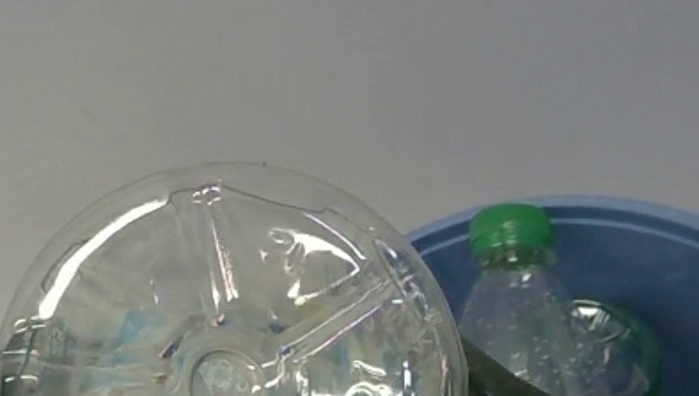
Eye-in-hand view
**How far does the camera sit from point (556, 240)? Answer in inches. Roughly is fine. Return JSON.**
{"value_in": 13}

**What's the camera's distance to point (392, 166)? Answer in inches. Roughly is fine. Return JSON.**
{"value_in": 19}

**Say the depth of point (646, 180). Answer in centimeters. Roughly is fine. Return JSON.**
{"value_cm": 51}

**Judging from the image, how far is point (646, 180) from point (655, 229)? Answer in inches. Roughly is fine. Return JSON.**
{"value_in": 9}

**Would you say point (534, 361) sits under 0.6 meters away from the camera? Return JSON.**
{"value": true}

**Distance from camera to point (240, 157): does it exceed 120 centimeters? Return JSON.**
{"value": false}

